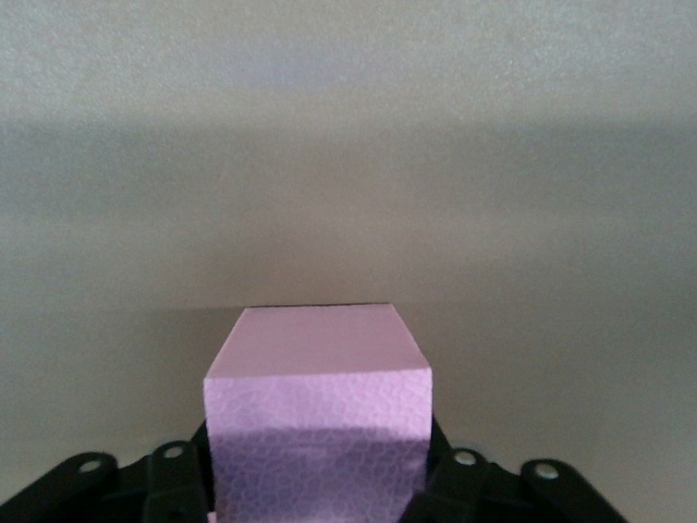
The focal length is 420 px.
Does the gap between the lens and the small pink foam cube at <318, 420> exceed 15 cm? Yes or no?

no

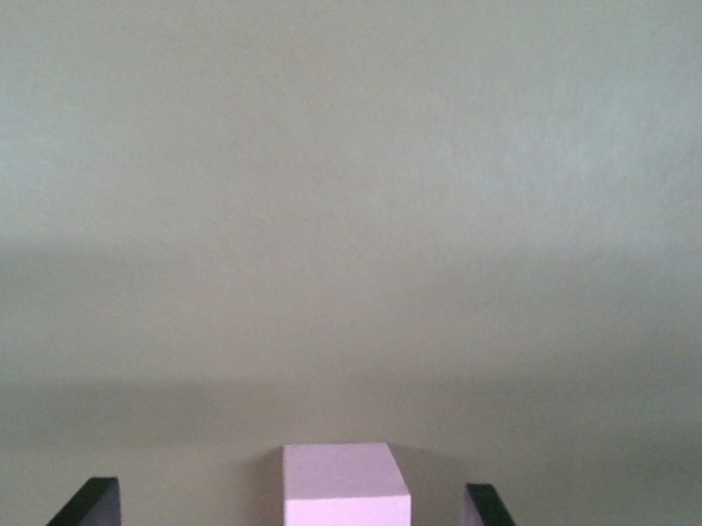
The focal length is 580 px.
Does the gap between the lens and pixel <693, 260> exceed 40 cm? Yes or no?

no

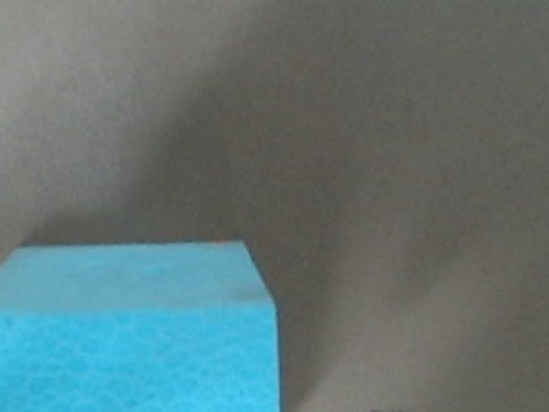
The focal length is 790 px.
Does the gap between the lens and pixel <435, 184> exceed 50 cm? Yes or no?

no

